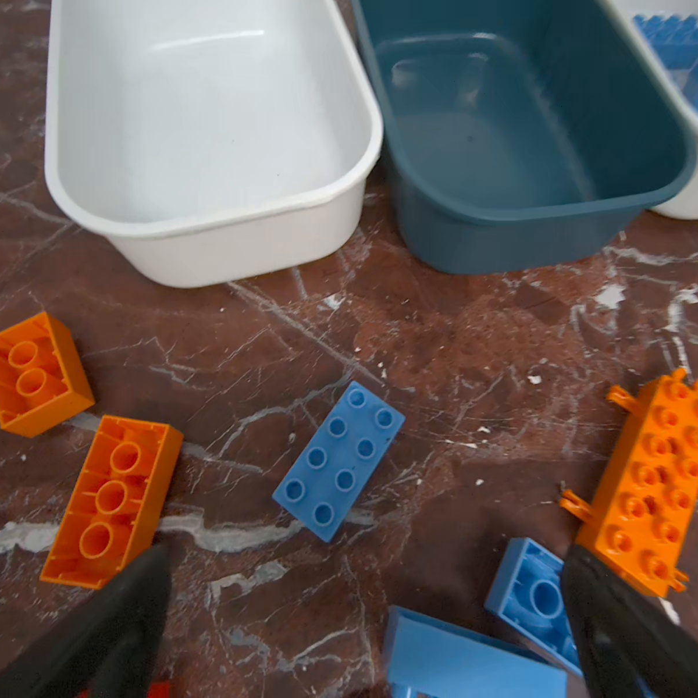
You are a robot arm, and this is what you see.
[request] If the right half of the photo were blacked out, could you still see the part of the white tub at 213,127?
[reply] yes
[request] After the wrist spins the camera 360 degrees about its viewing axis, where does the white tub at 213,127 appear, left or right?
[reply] left
